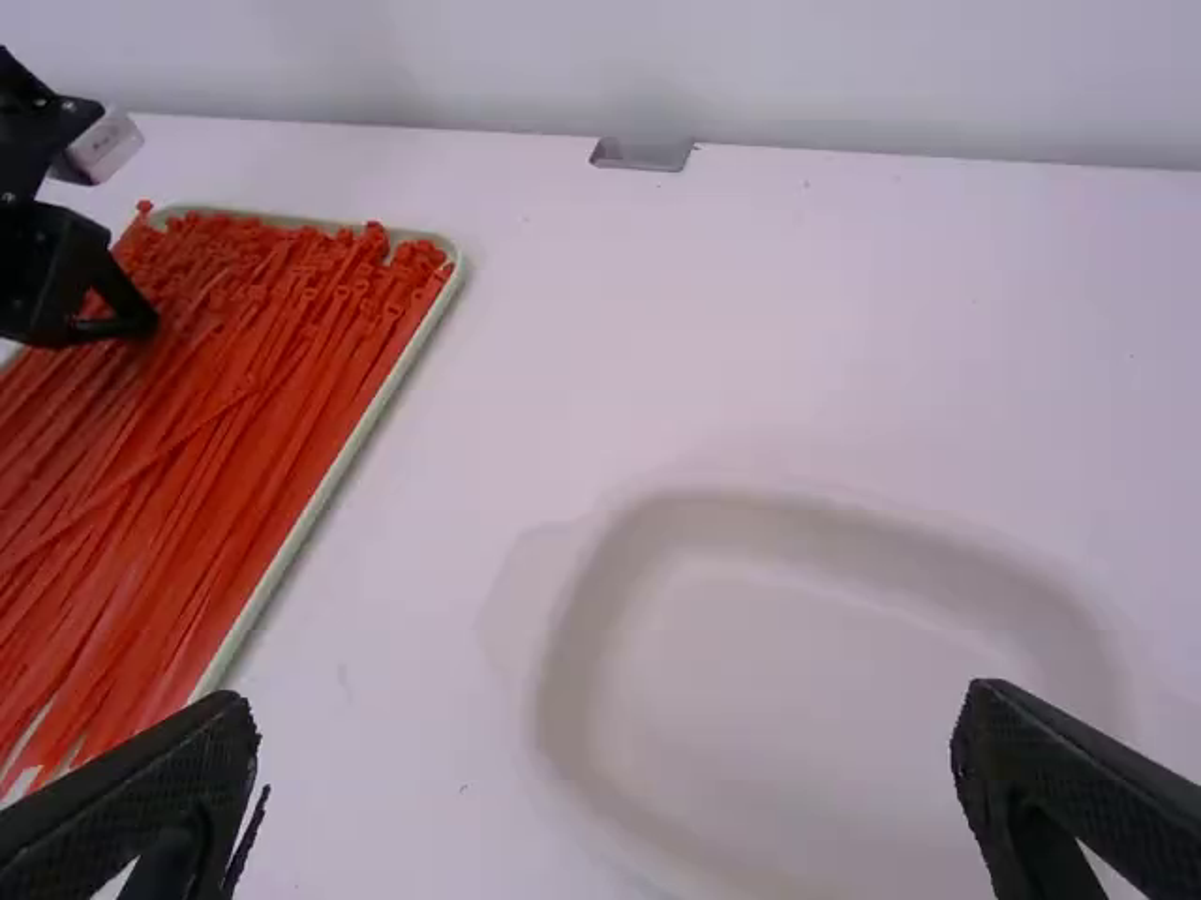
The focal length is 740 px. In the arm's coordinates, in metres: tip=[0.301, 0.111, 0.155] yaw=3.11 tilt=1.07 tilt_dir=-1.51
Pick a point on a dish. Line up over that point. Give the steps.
Dish: at (620, 544)
Spot straight below the gripper: (696, 867)
Gap right in the image ≈ -0.022 m
Gap up in the image ≈ 0.113 m
Image right, in the arm's axes = (cos(yaw), sin(yaw)) = (cos(3.11), sin(3.11)) = (-1.000, 0.032)
Image up, in the arm's axes = (-sin(yaw), cos(yaw)) = (-0.032, -1.000)
Move = gap right × image right + gap up × image up = -0.022 × (-1.000, 0.032) + 0.113 × (-0.032, -1.000) = (0.018, -0.114) m
Goal = tip + move = (0.301, 0.111) + (0.018, -0.114) = (0.319, -0.003) m
Length of the move = √(0.018² + (-0.114)²) = 0.115 m
Already lined up (within 0.02 m)? 0.115 ≥ 0.02, so no
